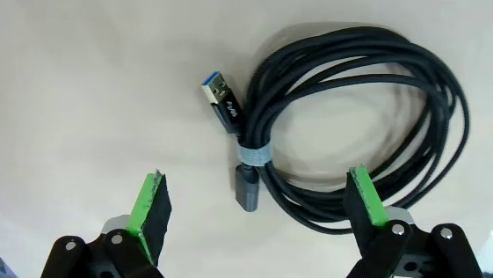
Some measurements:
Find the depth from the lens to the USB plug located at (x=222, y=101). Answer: Close to 16.3 centimeters.
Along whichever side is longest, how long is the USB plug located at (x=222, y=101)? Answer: That's around 3.1 centimeters.
